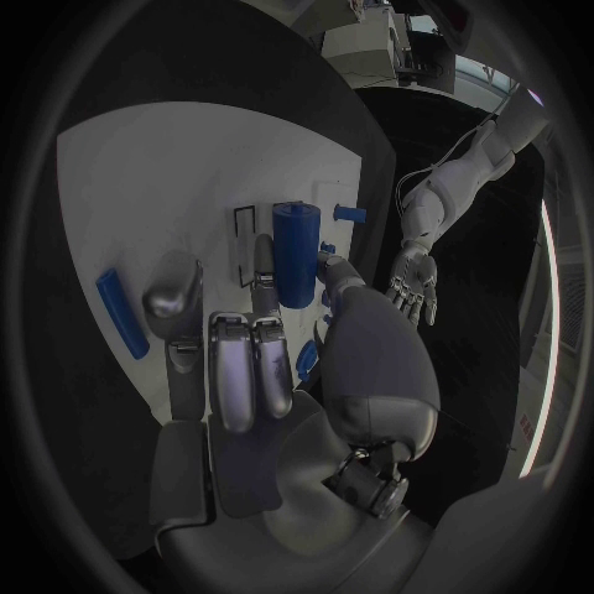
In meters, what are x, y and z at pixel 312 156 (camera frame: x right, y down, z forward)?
(0.023, -0.132, 0.169)

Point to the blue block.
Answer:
[296, 251]

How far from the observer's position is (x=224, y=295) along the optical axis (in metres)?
0.15

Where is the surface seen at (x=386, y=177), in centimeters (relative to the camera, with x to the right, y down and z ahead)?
(29.6, -30.0, 42.4)

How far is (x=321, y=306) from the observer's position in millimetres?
309

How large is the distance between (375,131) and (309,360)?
435 millimetres

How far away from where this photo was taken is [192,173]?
9.0cm

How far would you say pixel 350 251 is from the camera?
0.35 metres

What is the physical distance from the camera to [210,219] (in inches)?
4.48

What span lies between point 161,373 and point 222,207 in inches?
4.95

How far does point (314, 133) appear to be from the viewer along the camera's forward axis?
0.16 m

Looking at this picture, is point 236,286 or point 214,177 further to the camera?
point 236,286

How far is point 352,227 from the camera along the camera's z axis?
0.31 m

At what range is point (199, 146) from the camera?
0.09 metres

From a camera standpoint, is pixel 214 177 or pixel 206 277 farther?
pixel 206 277

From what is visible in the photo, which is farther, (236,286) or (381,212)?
(381,212)

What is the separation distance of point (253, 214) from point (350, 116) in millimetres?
230

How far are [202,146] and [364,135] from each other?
307 mm
